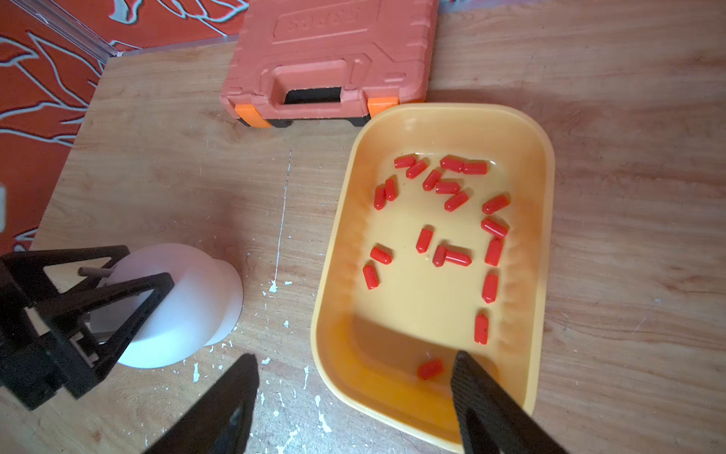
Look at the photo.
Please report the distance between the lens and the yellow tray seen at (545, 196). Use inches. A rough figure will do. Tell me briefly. Depth: 8 inches.
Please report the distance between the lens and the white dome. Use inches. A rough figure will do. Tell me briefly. Depth: 10 inches.
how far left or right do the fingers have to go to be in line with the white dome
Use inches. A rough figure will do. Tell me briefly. About 6 inches to the left, I think.
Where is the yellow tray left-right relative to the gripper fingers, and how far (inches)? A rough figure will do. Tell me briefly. Approximately 6 inches to the right.
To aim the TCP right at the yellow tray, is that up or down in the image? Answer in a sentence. Go up to aim at the yellow tray.
